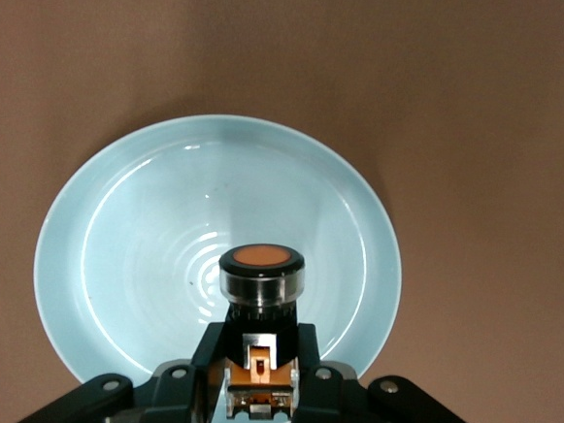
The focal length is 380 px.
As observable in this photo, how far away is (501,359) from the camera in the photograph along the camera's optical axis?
24.9 cm

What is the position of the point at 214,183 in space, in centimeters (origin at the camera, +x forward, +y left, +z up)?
(18.9, 3.4, 1.4)

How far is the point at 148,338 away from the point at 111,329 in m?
0.02

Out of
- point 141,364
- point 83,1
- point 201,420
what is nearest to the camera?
point 201,420

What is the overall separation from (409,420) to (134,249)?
0.15 m

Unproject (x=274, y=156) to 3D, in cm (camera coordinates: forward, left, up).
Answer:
(18.4, 0.4, 2.7)

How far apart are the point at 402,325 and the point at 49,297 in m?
0.20

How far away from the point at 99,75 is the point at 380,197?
0.15 metres

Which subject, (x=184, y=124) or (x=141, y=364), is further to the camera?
(x=141, y=364)

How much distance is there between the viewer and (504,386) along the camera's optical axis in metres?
0.26

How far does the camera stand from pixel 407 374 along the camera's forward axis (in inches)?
9.68

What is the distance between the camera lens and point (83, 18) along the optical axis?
0.17 meters

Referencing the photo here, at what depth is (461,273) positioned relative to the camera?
0.23m

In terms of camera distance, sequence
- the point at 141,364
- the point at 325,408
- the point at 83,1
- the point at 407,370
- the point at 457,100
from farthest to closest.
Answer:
the point at 407,370 → the point at 141,364 → the point at 457,100 → the point at 83,1 → the point at 325,408

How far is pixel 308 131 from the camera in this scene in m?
0.19

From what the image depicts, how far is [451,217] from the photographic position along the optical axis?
0.21 m

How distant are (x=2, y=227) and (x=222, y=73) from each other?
139 millimetres

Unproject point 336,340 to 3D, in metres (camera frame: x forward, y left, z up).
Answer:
(0.224, -0.033, -0.077)

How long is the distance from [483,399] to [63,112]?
314 millimetres

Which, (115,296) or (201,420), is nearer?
(201,420)

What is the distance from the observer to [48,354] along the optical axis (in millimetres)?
219

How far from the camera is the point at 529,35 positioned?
18.6 centimetres

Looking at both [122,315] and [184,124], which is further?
[122,315]
